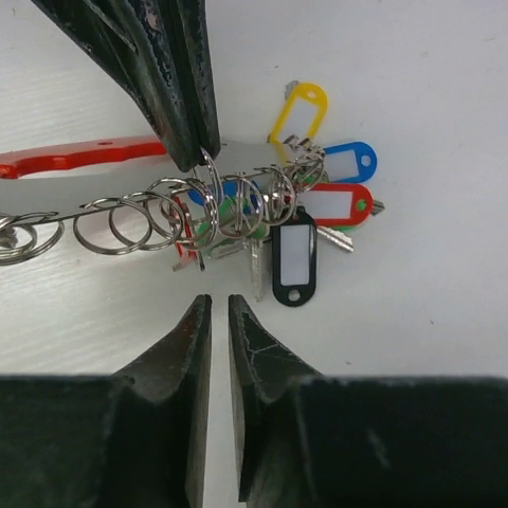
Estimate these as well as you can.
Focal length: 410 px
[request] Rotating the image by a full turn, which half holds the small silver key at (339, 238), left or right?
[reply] right
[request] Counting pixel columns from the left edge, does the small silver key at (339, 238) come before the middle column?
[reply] no
